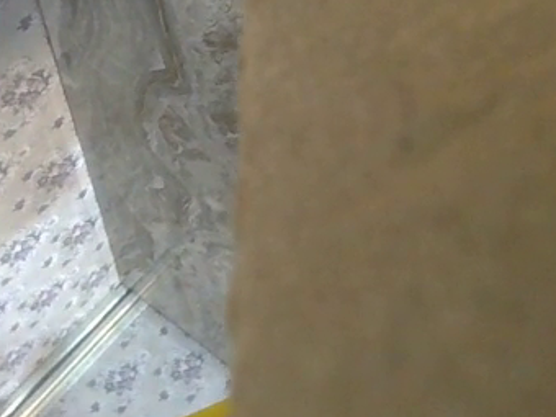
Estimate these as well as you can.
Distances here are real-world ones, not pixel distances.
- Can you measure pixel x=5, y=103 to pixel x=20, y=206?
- Best guess: 12.5 centimeters.
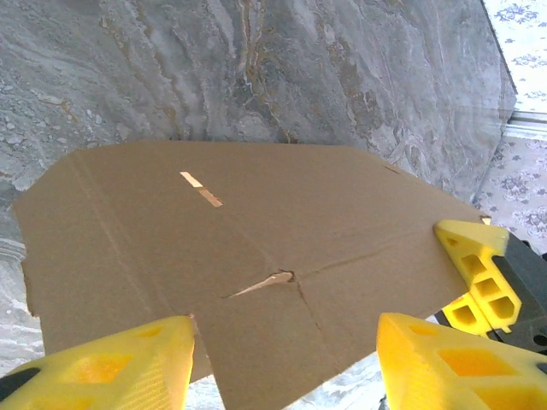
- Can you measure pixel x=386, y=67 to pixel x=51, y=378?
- Best guess: 38.8 centimeters.
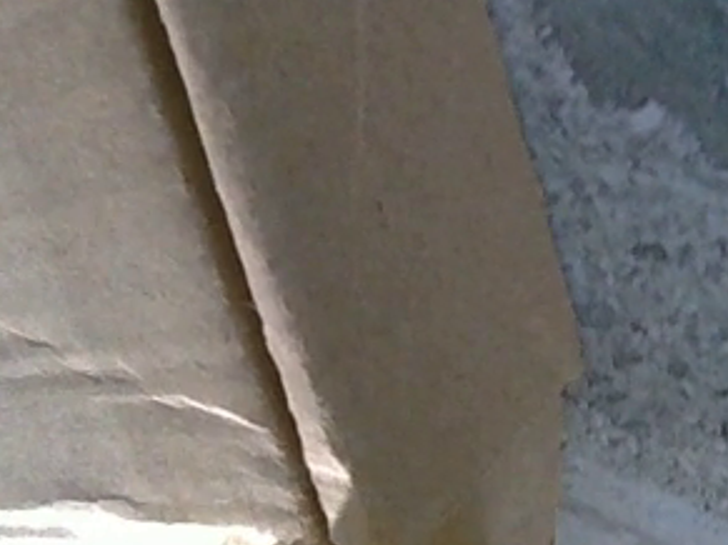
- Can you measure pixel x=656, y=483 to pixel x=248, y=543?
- Best guess: 4.3 centimeters.
